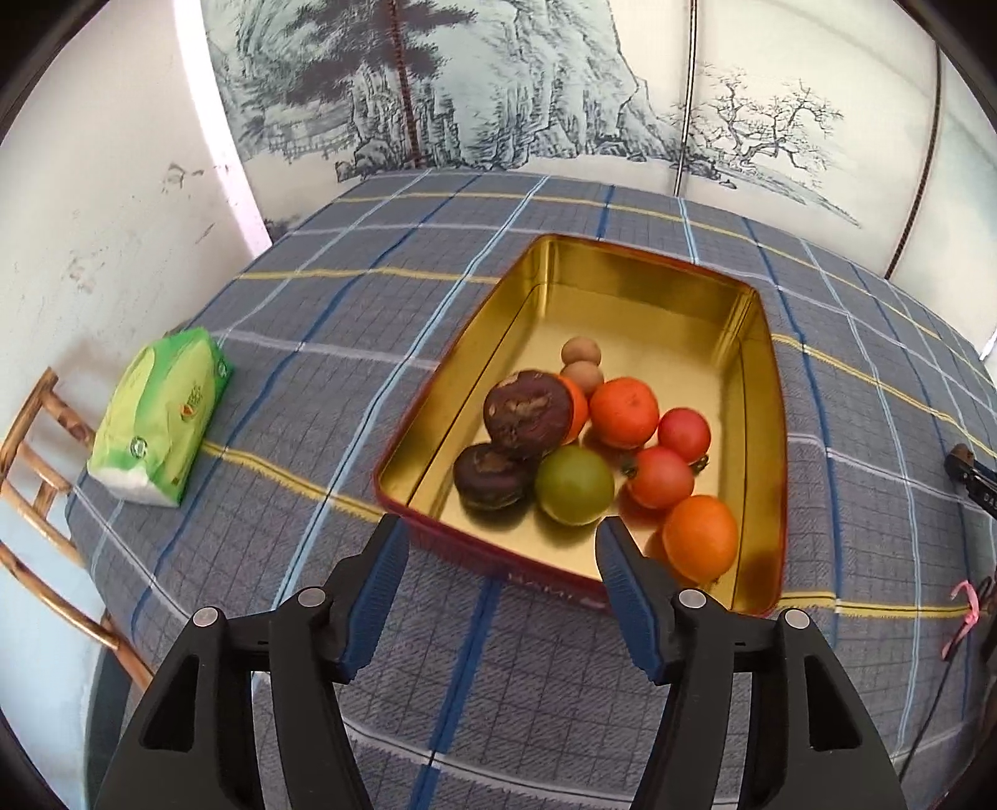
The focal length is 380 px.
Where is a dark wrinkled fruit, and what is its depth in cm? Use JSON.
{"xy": [531, 409], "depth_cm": 16.5}
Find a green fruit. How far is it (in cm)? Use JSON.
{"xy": [572, 485], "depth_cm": 16.5}
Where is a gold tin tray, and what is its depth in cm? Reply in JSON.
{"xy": [673, 324], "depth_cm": 27.1}
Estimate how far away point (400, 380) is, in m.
0.249
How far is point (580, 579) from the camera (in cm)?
12.4
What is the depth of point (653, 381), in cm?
24.0
